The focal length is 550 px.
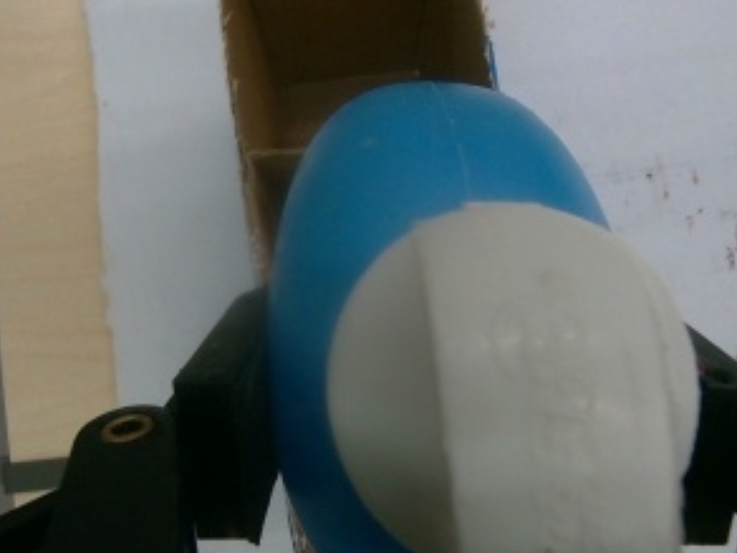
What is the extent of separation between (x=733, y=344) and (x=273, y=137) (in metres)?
0.325

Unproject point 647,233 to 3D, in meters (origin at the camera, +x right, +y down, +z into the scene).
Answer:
(0.188, -0.029, 0.363)

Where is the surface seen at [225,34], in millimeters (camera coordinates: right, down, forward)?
(-52, -88, 202)

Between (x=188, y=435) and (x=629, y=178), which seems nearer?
(x=188, y=435)

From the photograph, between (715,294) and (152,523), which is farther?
(715,294)

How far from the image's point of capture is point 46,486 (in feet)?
1.217

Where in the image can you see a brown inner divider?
(286, 152)

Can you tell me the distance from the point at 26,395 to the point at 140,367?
0.084 meters

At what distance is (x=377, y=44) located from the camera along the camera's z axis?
32.6cm

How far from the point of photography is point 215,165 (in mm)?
375

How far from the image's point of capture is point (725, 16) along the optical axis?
0.375m

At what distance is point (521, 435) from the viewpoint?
5.3 centimetres

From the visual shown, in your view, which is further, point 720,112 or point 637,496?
point 720,112

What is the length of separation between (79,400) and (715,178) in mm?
458

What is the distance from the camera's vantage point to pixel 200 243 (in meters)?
0.372

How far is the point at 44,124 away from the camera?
0.389 m

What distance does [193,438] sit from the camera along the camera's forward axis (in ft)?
0.240

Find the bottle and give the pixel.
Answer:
(420, 210)

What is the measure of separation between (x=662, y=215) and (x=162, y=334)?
13.59 inches
